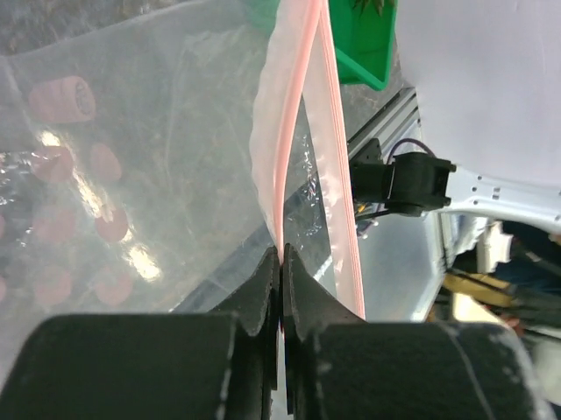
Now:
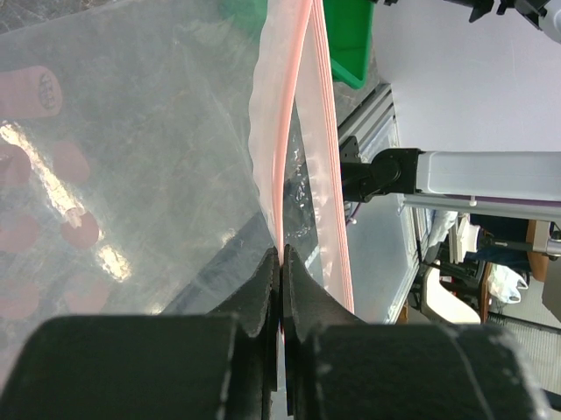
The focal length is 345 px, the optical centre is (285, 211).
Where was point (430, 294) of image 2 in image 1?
[458, 306]
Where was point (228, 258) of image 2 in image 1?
[247, 256]
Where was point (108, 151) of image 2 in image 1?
[136, 152]
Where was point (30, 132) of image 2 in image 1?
[67, 134]
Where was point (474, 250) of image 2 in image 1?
[505, 260]
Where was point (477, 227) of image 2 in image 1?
[509, 236]
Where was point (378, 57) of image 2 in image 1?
[402, 61]
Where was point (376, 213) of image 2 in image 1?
[399, 217]
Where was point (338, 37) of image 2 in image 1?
[360, 42]
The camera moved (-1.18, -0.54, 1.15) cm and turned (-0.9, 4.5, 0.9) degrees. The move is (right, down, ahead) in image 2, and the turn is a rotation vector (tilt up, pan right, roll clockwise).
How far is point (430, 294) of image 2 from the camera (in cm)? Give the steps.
Same point in image 1: (458, 306)
Lens distortion: small
Without the rotation = (458, 306) rotated by (0.9, -4.5, -0.9) degrees = (426, 295)
Disparity in x = 426 - 430 = -4 px, too small to triangulate
Depth ≈ 283.5 cm
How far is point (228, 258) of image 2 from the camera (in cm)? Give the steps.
Same point in image 1: (247, 256)
Lens distortion: small
Without the rotation = (247, 256) rotated by (0.9, -4.5, -0.9) degrees = (220, 252)
Disparity in x = 220 - 228 = -8 px, too small to triangulate
Depth ≈ 40.3 cm
